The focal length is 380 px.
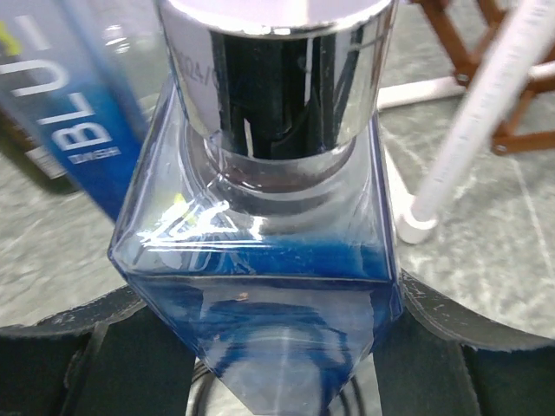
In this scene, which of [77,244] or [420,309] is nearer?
[420,309]

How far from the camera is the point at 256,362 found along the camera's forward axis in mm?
108

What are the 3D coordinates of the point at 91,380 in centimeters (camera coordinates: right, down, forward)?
(-3.1, 2.9, 6.4)

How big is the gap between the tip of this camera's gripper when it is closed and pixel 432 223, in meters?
0.248

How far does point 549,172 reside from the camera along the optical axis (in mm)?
428

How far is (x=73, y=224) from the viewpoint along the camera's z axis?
43.4 cm

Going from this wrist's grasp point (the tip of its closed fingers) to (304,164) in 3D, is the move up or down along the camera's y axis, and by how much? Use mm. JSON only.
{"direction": "up", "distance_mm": 26}

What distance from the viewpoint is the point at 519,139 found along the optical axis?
41.4 cm

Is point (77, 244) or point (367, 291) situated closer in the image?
point (367, 291)

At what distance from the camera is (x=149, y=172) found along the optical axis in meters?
0.076

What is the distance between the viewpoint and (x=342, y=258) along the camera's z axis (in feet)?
0.226

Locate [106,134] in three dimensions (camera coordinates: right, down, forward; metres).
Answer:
(-0.115, -0.049, 0.261)

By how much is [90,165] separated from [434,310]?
10.58 inches

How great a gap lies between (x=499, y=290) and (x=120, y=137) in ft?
1.221

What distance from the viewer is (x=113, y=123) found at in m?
0.257

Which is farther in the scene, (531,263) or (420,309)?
(531,263)

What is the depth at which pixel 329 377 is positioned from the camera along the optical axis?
0.123 metres

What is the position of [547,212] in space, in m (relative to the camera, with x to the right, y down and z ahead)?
(0.308, 0.005, 0.402)

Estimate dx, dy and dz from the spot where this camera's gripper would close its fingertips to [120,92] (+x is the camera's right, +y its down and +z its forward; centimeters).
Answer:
(-10.8, -9.5, 10.6)

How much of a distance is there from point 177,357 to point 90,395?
4.3 centimetres

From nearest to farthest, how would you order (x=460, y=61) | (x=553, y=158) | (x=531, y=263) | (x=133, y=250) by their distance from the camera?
(x=133, y=250), (x=531, y=263), (x=460, y=61), (x=553, y=158)

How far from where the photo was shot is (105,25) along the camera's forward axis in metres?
0.342

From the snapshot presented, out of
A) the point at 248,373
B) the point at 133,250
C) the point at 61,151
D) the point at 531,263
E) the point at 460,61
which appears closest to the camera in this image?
the point at 133,250

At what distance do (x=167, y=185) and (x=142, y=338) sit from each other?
1.42 inches

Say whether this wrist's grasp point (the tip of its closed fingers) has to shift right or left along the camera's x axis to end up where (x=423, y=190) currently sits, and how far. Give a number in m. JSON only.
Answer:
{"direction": "right", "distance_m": 0.122}

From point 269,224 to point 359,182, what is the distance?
0.068 ft

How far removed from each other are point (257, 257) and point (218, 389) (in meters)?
0.312
